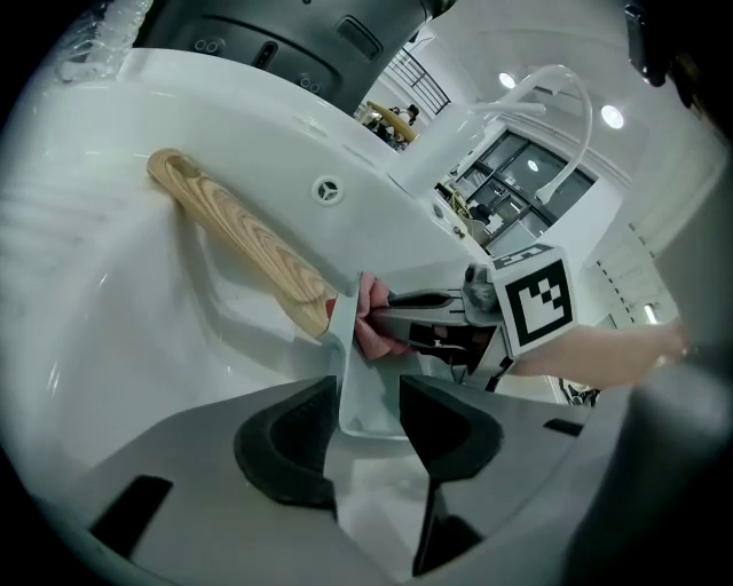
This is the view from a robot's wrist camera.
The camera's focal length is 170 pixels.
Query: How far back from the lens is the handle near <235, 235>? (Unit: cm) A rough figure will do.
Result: 8 centimetres.
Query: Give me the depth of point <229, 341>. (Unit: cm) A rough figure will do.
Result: 11 centimetres.
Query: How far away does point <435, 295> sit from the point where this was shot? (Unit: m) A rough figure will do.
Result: 0.20 metres.
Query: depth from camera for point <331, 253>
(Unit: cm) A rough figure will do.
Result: 18 centimetres.
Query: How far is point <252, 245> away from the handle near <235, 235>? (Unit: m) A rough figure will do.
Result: 0.01 metres.
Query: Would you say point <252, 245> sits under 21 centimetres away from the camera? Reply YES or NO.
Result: YES.
